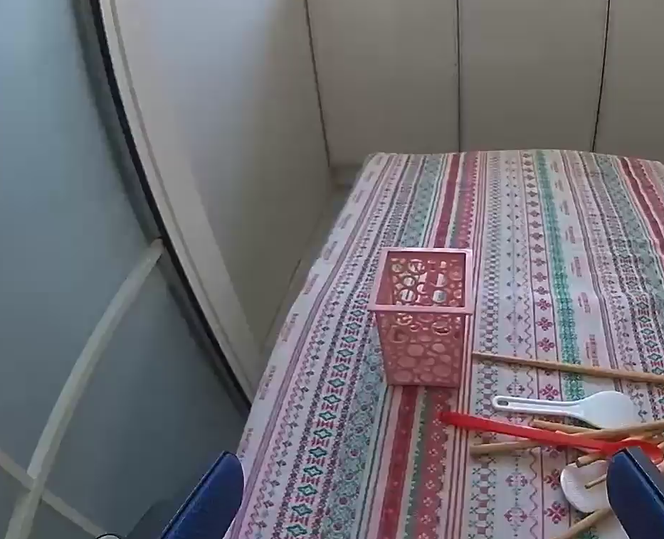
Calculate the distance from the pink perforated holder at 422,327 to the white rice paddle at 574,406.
That's roughly 6.1 inches.
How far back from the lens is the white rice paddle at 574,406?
The white rice paddle at 574,406 sits about 12.6 inches away.
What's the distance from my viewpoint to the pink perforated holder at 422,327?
The camera is 13.0 inches from the pink perforated holder at 422,327.
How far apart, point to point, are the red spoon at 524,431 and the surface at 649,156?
~47.2 inches
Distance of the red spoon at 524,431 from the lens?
Estimated at 12.1 inches.
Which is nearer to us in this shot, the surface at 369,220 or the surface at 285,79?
The surface at 369,220 is closer to the camera.
